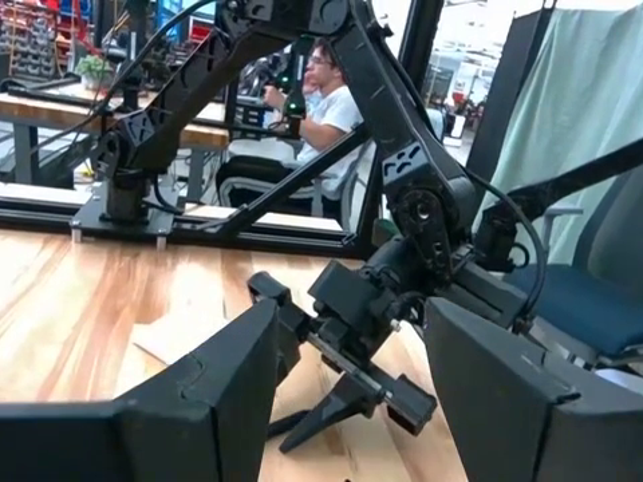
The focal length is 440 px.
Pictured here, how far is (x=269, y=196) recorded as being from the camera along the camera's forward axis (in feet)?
2.050

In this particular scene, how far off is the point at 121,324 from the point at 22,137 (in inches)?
55.52

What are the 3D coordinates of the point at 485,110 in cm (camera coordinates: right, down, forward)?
(119.4, -94.9, 315.9)

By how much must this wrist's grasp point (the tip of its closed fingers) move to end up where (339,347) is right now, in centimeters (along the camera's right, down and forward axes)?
(0.4, 5.9, 21.2)

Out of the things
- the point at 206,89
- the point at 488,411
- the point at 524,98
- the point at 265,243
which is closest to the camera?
the point at 488,411

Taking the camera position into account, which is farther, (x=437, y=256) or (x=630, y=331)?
(x=630, y=331)

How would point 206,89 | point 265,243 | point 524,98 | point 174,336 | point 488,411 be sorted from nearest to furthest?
point 488,411 → point 174,336 → point 206,89 → point 265,243 → point 524,98

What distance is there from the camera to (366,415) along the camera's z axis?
325 mm

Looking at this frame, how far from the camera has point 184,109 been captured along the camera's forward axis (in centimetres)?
52.4

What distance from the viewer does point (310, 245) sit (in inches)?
26.41

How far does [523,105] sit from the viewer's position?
2.750 metres

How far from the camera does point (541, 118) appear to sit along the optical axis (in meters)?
2.680

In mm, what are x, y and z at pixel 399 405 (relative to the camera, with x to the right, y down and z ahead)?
(57, 120, 315)

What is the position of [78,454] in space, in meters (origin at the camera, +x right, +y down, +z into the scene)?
(-0.020, 0.017, 0.035)

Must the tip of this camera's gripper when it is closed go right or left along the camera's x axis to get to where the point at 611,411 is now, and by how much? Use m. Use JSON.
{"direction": "right", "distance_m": 0.024}

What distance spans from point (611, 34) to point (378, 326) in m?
2.882

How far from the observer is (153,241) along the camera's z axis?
23.46 inches

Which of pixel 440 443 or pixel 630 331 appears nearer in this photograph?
pixel 440 443

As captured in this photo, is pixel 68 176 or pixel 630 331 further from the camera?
pixel 68 176

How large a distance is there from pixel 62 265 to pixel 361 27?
16.59 inches

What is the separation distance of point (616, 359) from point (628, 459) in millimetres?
1627

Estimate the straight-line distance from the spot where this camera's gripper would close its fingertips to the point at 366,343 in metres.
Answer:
0.223

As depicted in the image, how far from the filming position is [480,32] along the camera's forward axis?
3.546m

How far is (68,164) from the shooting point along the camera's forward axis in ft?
6.726

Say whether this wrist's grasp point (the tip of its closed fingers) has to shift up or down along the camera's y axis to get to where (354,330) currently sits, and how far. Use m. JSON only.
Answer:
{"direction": "down", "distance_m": 0.046}

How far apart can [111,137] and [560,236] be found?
195.2 cm

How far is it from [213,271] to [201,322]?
12.2 centimetres
